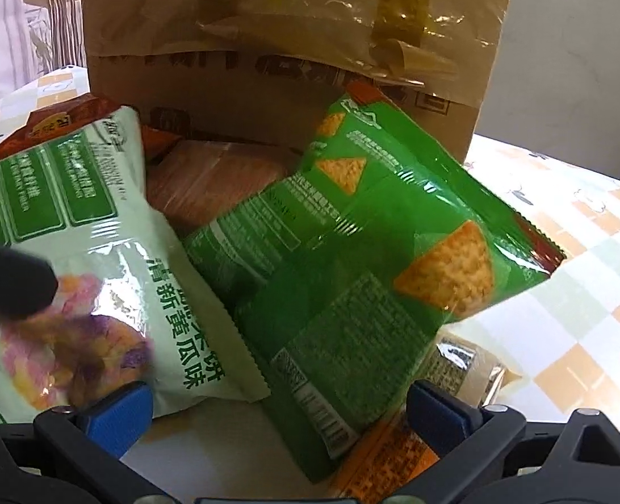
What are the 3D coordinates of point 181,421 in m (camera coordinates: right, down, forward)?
(-0.056, 0.074, 0.168)

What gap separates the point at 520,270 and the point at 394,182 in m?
0.061

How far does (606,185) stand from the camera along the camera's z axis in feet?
1.400

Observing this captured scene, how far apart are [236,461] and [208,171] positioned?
0.159 meters

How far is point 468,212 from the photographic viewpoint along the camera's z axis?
0.539 ft

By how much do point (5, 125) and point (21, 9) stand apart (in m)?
0.261

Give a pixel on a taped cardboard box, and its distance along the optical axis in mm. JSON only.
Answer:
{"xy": [292, 19], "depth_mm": 223}

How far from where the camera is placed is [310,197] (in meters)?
0.165

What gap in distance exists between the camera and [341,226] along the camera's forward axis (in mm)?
159

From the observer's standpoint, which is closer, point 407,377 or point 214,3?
point 407,377

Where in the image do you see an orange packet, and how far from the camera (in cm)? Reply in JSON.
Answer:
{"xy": [383, 462], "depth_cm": 13.9}

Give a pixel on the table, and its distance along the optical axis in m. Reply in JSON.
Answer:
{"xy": [594, 330], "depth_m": 0.233}

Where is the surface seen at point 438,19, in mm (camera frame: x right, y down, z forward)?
(74, -131, 204)

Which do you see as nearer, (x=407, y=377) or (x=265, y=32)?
(x=407, y=377)

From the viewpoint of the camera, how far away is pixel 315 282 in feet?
0.524

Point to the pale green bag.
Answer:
(83,245)

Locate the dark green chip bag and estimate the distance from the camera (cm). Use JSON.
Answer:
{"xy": [367, 258], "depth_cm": 15.4}

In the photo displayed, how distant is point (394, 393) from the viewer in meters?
0.151

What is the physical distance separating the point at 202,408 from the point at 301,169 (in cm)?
11.2

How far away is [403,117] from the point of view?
18.9 centimetres

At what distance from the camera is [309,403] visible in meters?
0.161

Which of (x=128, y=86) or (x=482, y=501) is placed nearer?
(x=482, y=501)
